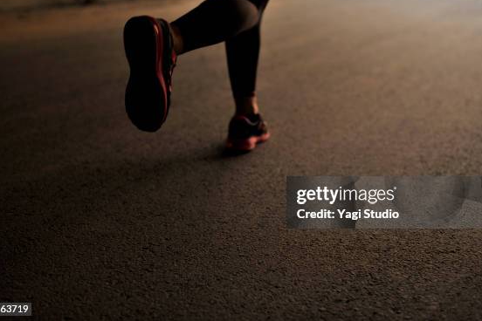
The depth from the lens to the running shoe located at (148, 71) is 1.92 meters.
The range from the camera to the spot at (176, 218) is 1.99 meters.
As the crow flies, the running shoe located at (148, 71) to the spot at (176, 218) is 0.35 meters.
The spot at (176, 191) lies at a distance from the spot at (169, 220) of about 0.17 meters.
